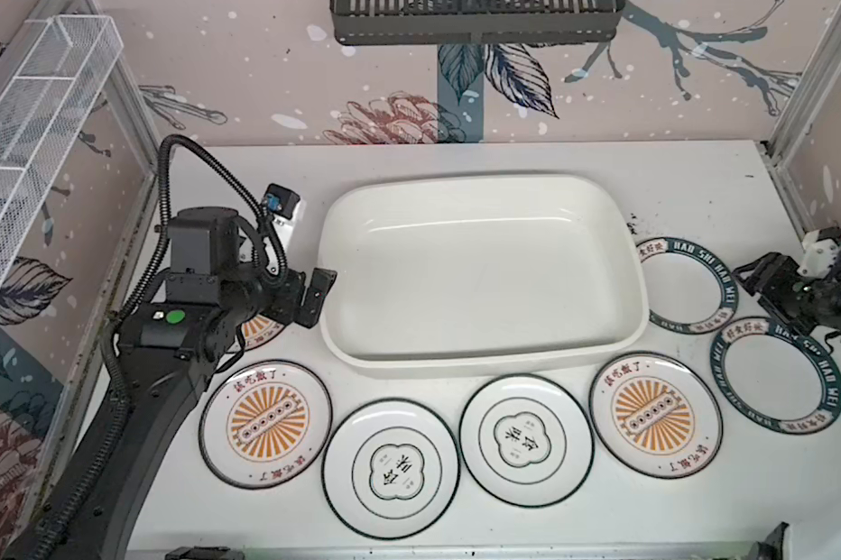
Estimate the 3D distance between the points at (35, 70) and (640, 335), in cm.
88.4
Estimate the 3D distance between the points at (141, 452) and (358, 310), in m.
0.472
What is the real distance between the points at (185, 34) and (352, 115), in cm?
31.6
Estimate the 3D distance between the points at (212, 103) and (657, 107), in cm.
82.0
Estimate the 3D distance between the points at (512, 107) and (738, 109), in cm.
41.7
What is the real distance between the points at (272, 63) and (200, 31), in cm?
12.5
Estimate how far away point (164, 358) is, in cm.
53.5
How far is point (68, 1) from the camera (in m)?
0.971
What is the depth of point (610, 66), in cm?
114.9
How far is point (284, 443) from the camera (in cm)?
88.2
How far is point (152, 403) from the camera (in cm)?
50.4
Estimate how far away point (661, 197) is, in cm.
116.1
